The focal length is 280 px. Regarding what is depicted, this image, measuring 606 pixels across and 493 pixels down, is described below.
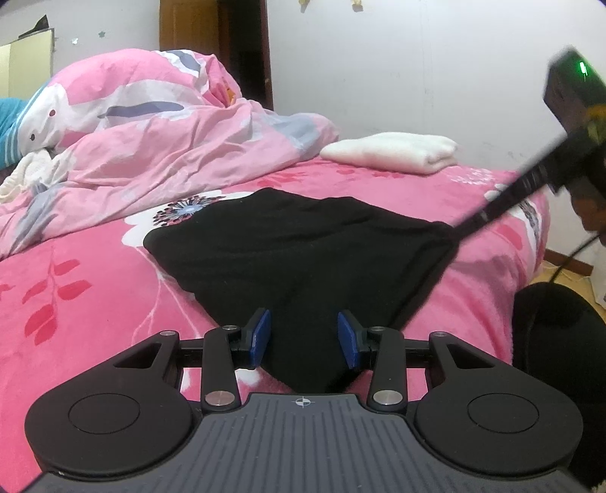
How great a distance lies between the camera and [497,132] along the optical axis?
1086 millimetres

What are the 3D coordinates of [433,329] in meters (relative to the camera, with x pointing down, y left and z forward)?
(0.053, -0.089, 0.177)

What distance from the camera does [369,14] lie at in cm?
120.6

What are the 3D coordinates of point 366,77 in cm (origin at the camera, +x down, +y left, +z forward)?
(-102.4, -36.7, 143.1)

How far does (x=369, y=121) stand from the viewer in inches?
61.19

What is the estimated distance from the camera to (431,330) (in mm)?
176

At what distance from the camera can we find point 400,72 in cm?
128.0

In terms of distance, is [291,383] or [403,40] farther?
[403,40]

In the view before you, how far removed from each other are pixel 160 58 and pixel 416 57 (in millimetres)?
1246

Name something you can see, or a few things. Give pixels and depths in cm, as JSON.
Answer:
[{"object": "bed", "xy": [95, 288], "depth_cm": 25.7}, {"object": "folded white towel", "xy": [394, 152], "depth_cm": 57.1}, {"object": "black garment", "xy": [299, 247], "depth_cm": 23.2}, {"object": "crumpled pink duvet", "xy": [152, 152], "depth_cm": 54.6}]

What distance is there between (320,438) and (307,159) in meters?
0.723

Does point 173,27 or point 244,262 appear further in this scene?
point 173,27

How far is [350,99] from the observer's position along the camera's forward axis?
157.4 centimetres

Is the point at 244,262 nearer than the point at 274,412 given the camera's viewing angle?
No

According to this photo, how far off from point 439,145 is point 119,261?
0.676 meters

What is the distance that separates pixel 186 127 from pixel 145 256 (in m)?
0.404

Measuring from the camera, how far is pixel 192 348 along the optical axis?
0.092 meters

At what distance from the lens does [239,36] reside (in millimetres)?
2061
